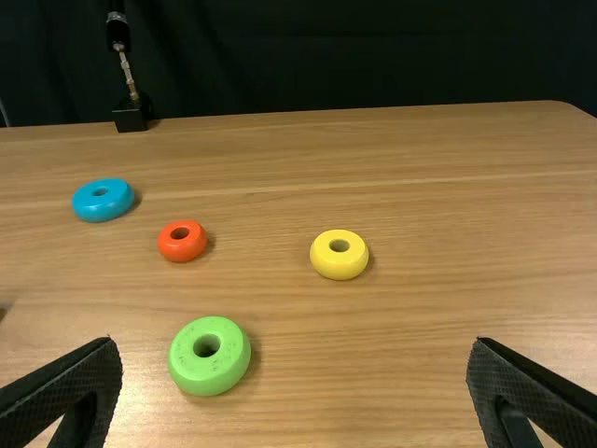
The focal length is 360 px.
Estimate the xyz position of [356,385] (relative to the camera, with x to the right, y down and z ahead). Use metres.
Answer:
(0.041, 0.102, 0.229)

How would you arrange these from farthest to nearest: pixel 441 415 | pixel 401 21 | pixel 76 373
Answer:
pixel 401 21
pixel 441 415
pixel 76 373

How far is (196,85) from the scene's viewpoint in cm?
68.1

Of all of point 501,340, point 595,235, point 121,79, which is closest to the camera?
point 501,340

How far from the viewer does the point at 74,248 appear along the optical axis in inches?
13.61

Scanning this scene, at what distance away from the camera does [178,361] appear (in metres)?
0.225

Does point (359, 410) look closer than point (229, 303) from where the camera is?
Yes

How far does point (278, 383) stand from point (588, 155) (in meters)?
0.474

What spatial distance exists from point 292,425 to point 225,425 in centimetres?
4.0

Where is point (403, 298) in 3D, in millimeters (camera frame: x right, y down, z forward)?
(87, 57, 283)

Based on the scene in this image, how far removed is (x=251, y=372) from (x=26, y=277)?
0.229 meters

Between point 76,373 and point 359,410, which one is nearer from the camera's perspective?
point 76,373

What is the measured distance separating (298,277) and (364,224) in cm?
9.6

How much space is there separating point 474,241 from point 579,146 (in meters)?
0.275

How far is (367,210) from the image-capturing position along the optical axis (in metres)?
0.375

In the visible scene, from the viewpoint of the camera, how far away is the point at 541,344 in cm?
24.7

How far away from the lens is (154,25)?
0.623 m

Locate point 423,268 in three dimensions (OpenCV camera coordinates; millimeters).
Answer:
(111, 36, 308)

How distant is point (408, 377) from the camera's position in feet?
0.762

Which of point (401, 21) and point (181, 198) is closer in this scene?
point (181, 198)

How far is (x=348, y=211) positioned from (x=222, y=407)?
224 mm

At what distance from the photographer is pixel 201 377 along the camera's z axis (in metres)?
0.217

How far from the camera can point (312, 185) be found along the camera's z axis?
16.40 inches
